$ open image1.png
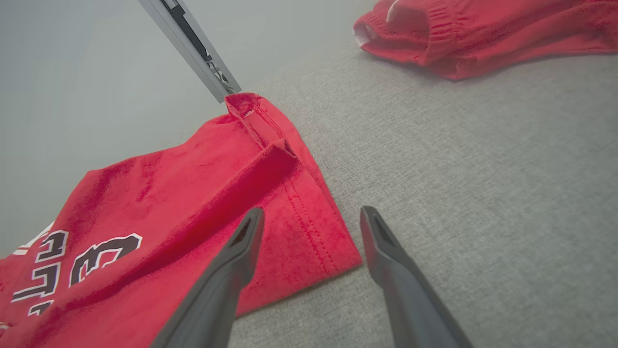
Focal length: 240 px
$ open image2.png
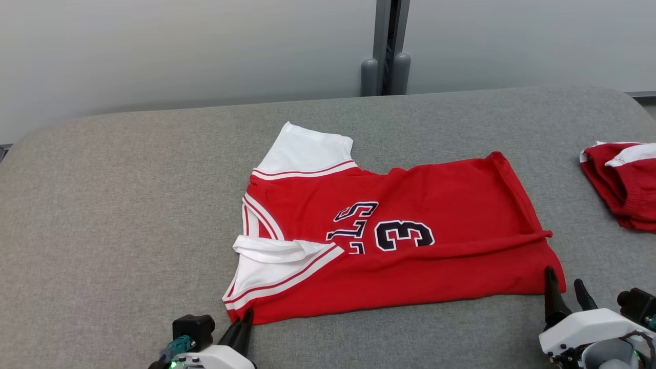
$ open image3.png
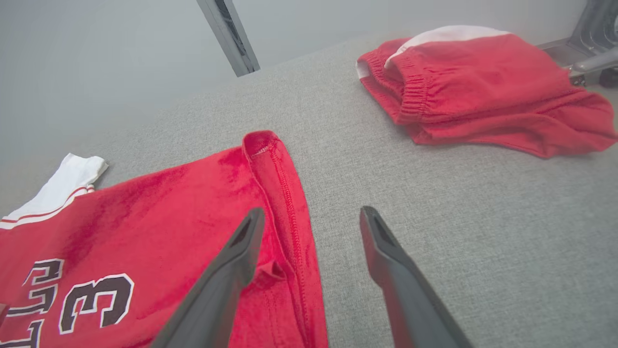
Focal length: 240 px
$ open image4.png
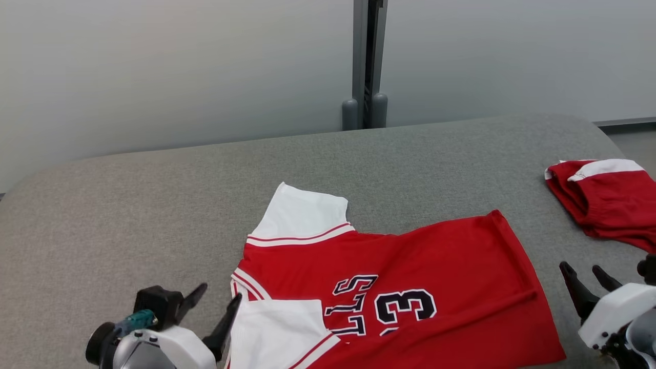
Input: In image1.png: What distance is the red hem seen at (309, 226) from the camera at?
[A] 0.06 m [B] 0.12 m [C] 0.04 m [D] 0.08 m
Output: [B] 0.12 m
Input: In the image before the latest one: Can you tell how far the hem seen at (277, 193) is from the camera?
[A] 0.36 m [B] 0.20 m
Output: [B] 0.20 m
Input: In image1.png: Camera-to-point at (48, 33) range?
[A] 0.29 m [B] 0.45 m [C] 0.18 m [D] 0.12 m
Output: [B] 0.45 m
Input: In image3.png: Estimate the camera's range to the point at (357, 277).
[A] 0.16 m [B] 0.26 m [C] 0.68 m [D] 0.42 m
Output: [A] 0.16 m
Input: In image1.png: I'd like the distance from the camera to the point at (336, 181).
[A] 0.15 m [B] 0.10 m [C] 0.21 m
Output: [A] 0.15 m
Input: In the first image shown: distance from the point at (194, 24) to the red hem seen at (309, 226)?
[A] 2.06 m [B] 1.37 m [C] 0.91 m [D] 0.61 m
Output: [D] 0.61 m
